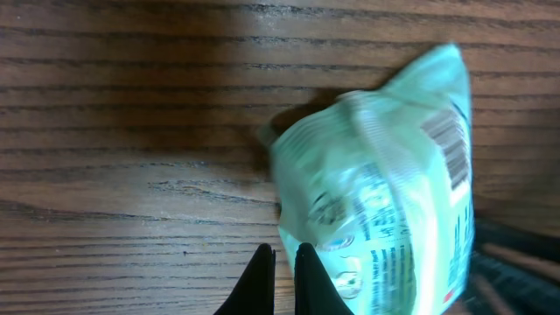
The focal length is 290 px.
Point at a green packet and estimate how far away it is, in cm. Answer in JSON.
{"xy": [372, 171], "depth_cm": 8.2}
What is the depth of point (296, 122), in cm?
10.3
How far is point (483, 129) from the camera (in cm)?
12.7
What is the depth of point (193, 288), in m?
0.126
